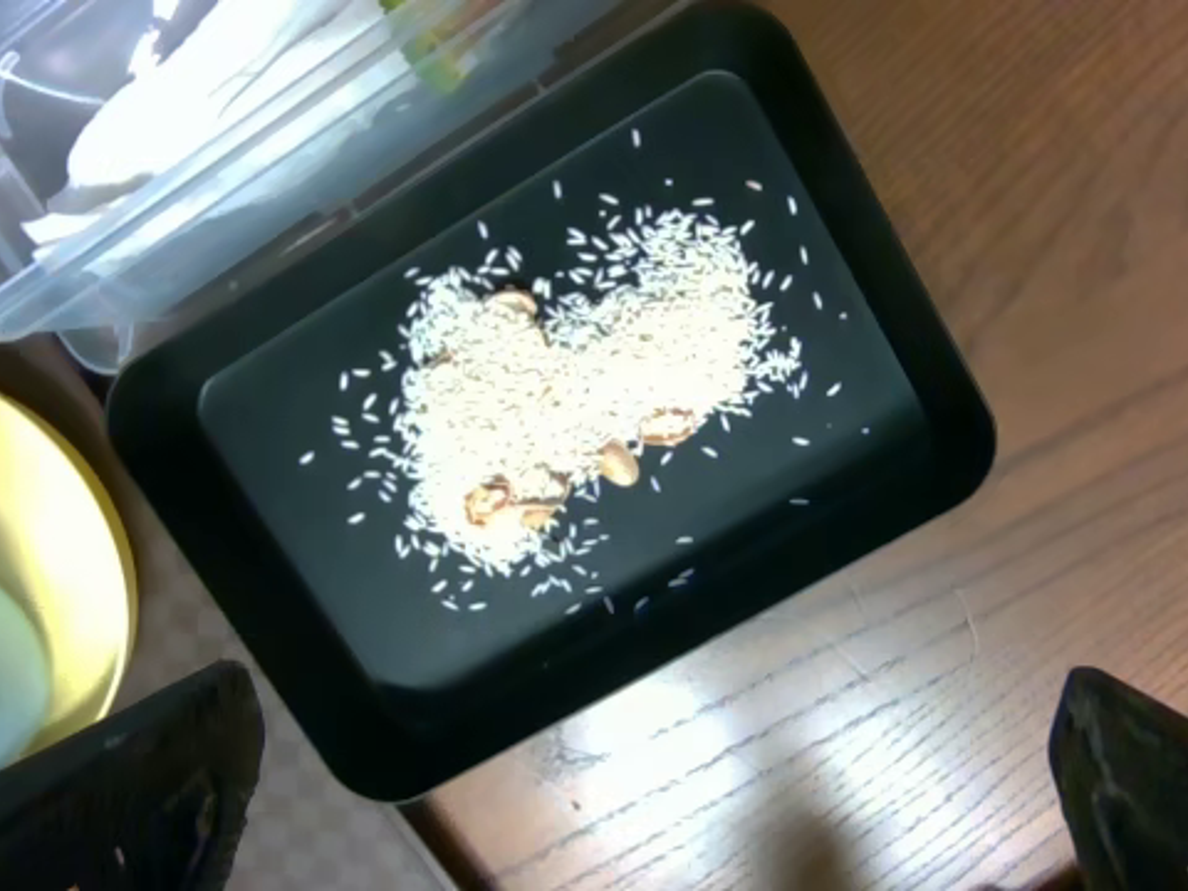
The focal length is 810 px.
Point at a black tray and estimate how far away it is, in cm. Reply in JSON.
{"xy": [419, 681], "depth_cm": 33.2}
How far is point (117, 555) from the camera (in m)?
0.313
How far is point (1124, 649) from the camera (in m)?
0.324
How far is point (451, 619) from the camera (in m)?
0.327
